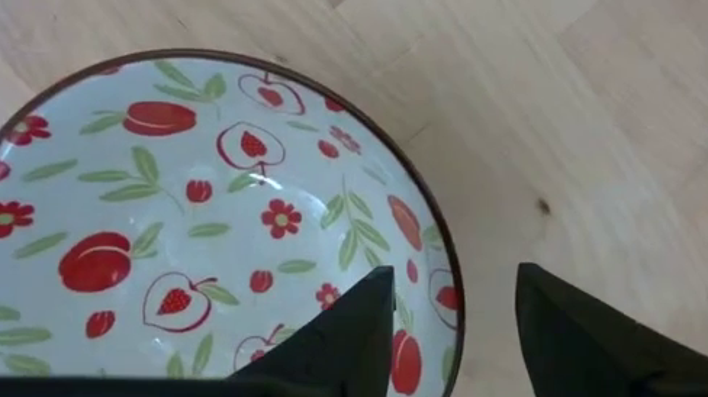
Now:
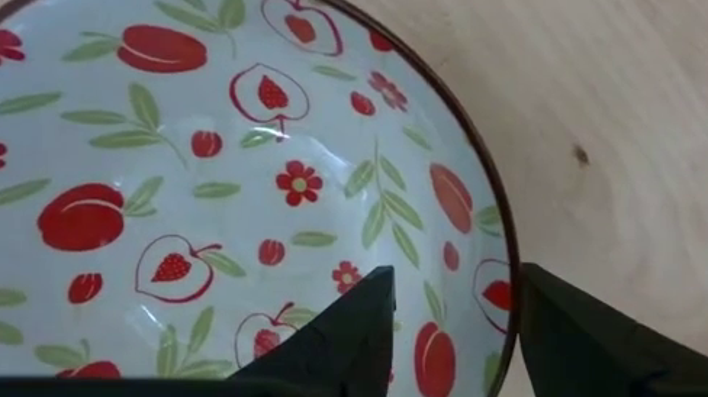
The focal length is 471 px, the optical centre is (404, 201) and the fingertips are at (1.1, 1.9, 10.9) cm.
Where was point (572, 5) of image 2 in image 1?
[535, 83]
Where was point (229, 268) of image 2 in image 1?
[225, 298]
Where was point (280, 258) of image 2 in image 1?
[269, 286]
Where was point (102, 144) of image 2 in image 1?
[110, 198]
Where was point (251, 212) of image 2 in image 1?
[241, 247]
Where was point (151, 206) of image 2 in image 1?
[153, 248]
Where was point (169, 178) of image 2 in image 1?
[168, 223]
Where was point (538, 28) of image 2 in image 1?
[507, 101]
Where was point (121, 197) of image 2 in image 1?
[127, 242]
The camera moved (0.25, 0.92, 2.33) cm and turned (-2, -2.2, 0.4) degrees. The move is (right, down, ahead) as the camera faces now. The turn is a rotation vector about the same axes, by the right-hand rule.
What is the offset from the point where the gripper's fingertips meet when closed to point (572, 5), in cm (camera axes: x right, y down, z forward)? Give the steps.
Match in image 1: (535, 83)
Lens distortion: small
Without the rotation = (535, 83) rotated by (2, 2.2, -0.4) degrees = (555, 63)
Shift in y = 63 - 5 = 58 px
Pixels from centre = 63 - 201 = -138 px
Depth = (focal length * move down - pixels from centre * move ahead) / shift = (471 * 0.92 - (-138) * 2.33) / 58 = (433.32 - (-321.54)) / 58 = 754.86 / 58 = 13.0 cm
Right of the camera = (x - centre x) * depth / focal length = (572 - 404) * 13.0 / 471 = 4.6 cm
Down from the camera = (y - centre y) * depth / focal length = (5 - 201) * 13.0 / 471 = -5.4 cm
Offset = (right, down, depth) - fingertips = (4.6, -5.4, 13.0) - (1.1, 1.9, 10.9) = (3.5, -7.3, 2.1) cm
Between the fingers? no
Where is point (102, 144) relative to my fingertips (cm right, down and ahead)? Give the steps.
Match in image 1: (110, 198)
Lens distortion: small
Without the rotation = (110, 198) rotated by (2, 2.2, -0.4) degrees = (134, 184)
Shift in y = 184 - 144 = 40 px
Pixels from centre = 184 - 201 = -17 px
Depth = (focal length * move down - pixels from centre * move ahead) / shift = (471 * 0.92 - (-17) * 2.33) / 40 = (433.32 - (-39.61)) / 40 = 472.93 / 40 = 11.8 cm
Right of the camera: about -7.7 cm
Down from the camera: about -1.5 cm
Offset = (right, down, depth) - fingertips = (-7.7, -1.5, 11.8) - (1.1, 1.9, 10.9) = (-8.8, -3.4, 0.9) cm
Between the fingers? no
